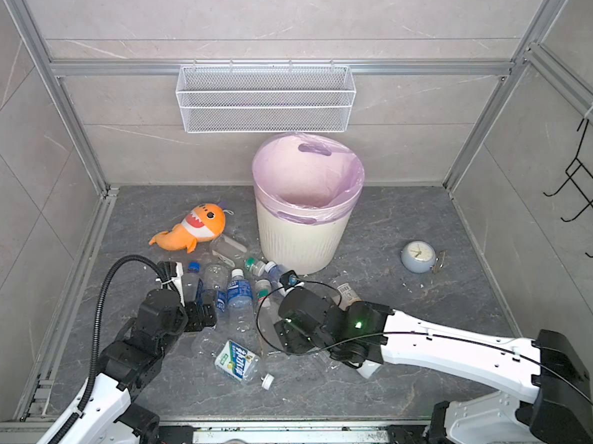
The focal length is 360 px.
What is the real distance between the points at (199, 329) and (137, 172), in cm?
69.2
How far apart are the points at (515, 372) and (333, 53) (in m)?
0.782
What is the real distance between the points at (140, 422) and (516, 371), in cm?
59.4
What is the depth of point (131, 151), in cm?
115.0
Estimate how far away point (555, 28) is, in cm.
84.2
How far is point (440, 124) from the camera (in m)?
1.094
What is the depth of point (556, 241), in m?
0.852
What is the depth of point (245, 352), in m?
0.817
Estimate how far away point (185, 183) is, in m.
1.249
